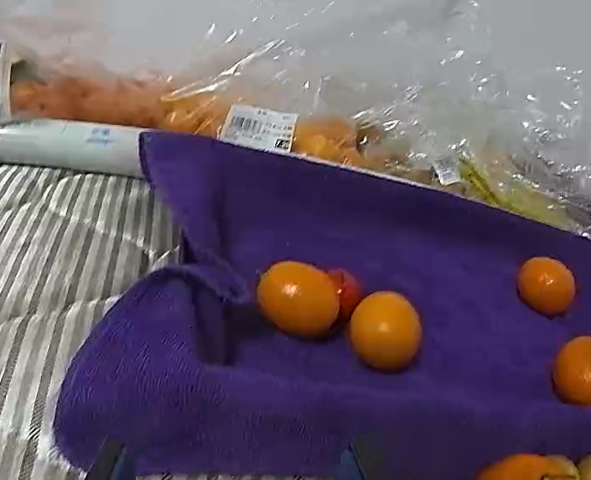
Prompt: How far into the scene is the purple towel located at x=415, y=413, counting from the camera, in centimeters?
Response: about 16.9 centimeters

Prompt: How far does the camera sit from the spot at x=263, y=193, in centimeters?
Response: about 32.8 centimeters

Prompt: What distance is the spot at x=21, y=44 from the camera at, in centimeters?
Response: about 33.2 centimeters

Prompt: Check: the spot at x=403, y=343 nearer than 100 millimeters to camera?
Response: no

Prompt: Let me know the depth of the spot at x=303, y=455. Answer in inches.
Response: about 6.6 inches

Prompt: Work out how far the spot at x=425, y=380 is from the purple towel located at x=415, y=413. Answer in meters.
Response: about 0.067 meters

